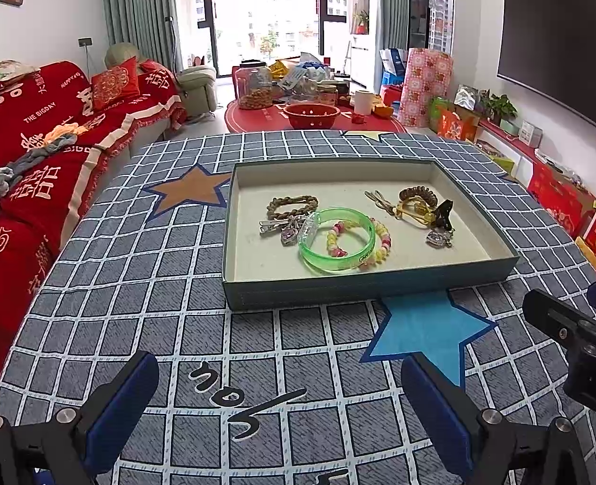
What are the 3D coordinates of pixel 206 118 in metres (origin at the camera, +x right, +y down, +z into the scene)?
(-0.855, -1.209, 2.536)

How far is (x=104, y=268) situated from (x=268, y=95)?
3.684 ft

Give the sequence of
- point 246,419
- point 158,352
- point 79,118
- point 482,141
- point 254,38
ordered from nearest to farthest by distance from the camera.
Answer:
point 246,419 < point 158,352 < point 79,118 < point 482,141 < point 254,38

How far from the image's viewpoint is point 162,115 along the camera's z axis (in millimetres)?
1709

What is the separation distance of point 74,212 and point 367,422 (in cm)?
108.1

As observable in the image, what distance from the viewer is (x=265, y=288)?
0.706 feet

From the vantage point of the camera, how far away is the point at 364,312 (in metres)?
0.233

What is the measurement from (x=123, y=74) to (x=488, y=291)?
2380 millimetres

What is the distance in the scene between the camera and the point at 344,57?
4.073 m

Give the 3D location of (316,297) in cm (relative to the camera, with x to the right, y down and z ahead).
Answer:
(1.5, 4.3, 23.0)

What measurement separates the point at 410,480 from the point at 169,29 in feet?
11.907

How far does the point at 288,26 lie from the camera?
367.3cm

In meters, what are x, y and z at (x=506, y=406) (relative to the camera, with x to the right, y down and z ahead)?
(0.165, 0.120, 0.157)

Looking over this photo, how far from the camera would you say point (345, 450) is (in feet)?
0.484

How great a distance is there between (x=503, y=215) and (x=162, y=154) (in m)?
0.598

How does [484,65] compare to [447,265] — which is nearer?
[447,265]

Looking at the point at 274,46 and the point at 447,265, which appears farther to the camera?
the point at 274,46

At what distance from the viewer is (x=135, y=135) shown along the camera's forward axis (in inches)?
53.41

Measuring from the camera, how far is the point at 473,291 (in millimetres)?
249

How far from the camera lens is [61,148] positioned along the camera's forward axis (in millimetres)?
900

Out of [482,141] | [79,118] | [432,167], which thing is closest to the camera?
[432,167]

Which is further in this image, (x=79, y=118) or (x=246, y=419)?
(x=79, y=118)

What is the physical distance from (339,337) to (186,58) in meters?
4.129
